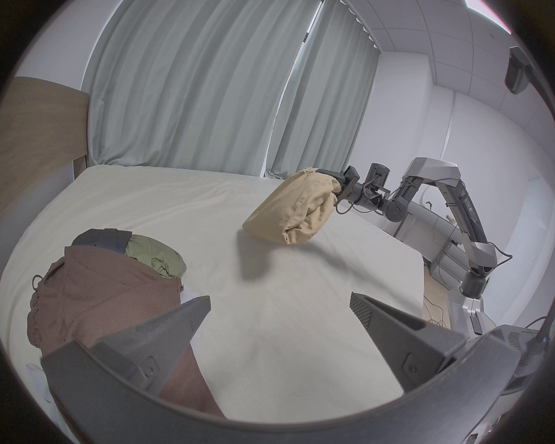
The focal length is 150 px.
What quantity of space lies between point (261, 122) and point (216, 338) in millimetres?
1402

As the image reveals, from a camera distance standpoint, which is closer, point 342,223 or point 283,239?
point 283,239

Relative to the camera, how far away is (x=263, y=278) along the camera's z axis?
1.106ft

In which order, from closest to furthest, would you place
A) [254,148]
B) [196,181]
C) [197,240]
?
[197,240], [196,181], [254,148]

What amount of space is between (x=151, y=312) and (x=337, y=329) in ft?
1.089

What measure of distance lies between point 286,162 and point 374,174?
4.132ft

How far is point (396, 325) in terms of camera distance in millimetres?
49

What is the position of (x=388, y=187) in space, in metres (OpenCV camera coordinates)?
(1.541, -0.485, 1.750)

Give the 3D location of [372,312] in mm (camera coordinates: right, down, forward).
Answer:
(54, 51, 68)

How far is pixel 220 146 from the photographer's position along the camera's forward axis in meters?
1.071

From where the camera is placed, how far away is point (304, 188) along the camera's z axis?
0.269 meters

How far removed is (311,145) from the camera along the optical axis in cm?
158.8

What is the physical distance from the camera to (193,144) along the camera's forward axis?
94.4 cm

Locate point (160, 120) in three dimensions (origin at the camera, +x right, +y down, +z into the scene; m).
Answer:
(-0.753, -0.656, 0.698)

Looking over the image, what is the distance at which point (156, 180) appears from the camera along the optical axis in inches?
24.91

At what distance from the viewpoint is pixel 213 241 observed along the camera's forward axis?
0.392 meters

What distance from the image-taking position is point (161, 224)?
1.206ft

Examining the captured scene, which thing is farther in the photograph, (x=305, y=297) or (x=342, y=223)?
(x=342, y=223)

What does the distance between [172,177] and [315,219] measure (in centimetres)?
85.0

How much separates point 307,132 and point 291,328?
167.8 centimetres

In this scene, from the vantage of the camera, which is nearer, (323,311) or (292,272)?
(323,311)

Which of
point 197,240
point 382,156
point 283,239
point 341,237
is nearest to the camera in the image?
point 283,239

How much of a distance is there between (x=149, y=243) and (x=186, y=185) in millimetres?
530
